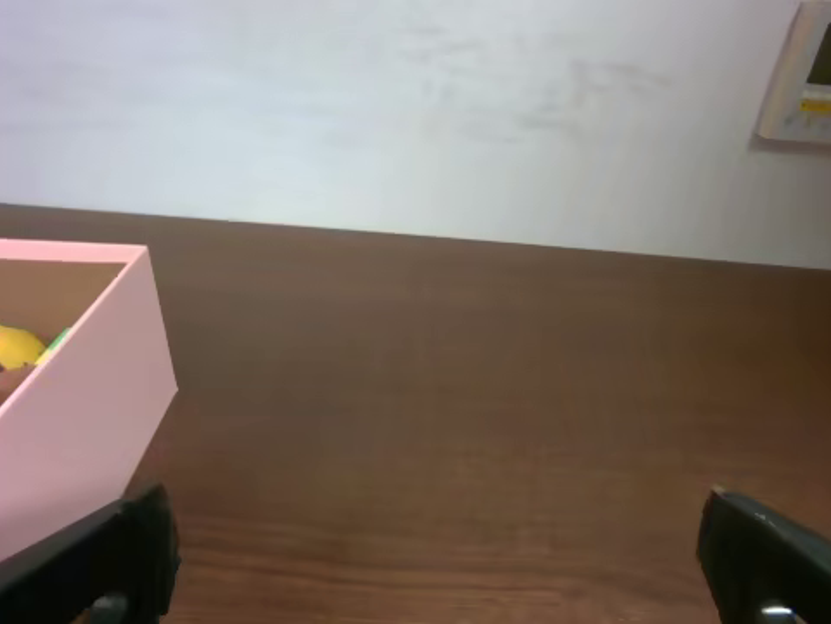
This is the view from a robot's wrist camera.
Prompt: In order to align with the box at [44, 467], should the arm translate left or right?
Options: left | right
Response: left

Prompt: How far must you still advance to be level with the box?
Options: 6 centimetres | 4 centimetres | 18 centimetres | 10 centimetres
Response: 10 centimetres

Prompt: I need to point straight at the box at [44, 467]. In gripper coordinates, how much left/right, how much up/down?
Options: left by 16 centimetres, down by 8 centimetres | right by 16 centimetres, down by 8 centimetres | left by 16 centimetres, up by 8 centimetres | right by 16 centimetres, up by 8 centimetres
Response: left by 16 centimetres, down by 8 centimetres

